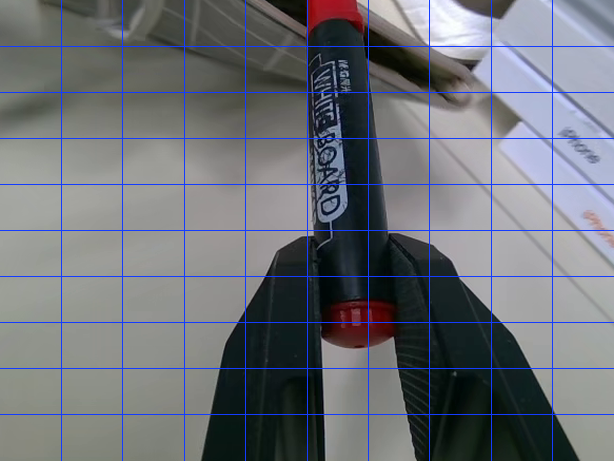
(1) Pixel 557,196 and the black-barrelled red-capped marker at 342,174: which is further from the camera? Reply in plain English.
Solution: Comparing how far pixel 557,196 and the black-barrelled red-capped marker at 342,174 are from the camera, the farther is pixel 557,196.
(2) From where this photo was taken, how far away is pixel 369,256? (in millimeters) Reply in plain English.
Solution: The range from the camera to pixel 369,256 is 88 millimetres.
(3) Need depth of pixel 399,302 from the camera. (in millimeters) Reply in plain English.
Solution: Seen from the camera, pixel 399,302 lies at a depth of 83 millimetres.
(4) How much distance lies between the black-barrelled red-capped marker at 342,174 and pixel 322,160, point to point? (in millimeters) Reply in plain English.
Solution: The direct distance between the black-barrelled red-capped marker at 342,174 and pixel 322,160 works out to 7 millimetres.
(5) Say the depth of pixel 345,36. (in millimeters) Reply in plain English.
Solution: Pixel 345,36 lies at roughly 116 millimetres from the camera.
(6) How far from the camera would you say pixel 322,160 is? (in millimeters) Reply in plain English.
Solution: Pixel 322,160 has a depth from the camera of 101 millimetres.
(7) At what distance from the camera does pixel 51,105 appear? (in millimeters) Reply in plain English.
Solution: The scene depth at pixel 51,105 is 188 millimetres.
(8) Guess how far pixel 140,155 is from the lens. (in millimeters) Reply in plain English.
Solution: The distance between the lens and pixel 140,155 is 190 millimetres.
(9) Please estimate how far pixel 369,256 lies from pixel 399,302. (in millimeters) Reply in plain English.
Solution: The estimated distance from pixel 399,302 to pixel 369,256 is 12 millimetres.
